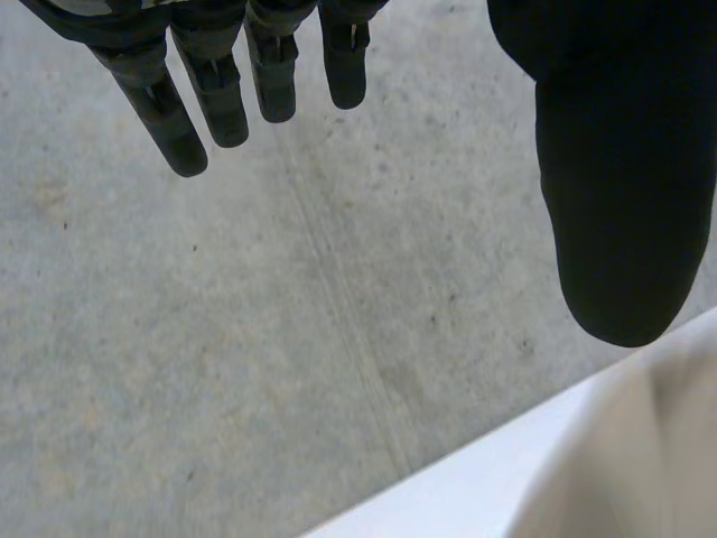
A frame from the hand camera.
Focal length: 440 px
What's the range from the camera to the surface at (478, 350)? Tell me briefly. 551 mm.
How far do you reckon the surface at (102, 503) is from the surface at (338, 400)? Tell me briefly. Close to 240 mm.
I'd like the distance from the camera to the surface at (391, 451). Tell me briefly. Its depth is about 492 mm.
